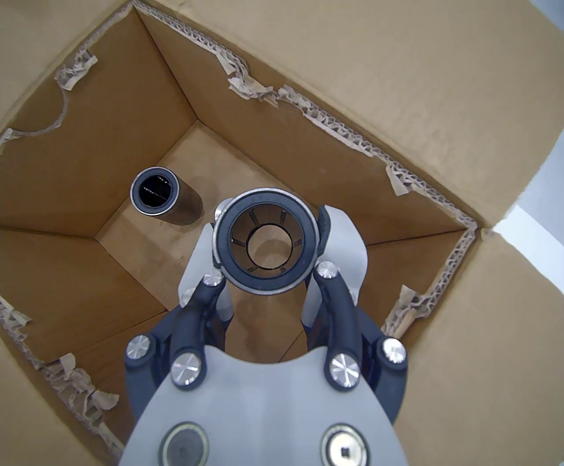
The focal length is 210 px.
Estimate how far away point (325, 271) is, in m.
0.081
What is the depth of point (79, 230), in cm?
24.8
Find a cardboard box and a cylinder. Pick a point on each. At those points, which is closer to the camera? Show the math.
Cardboard box: pixel (417, 120), depth ≈ 11.0 cm
Cylinder: pixel (157, 193), depth ≈ 22.7 cm
Comparison: 11.0 < 22.7
Closer: cardboard box
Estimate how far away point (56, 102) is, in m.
0.153
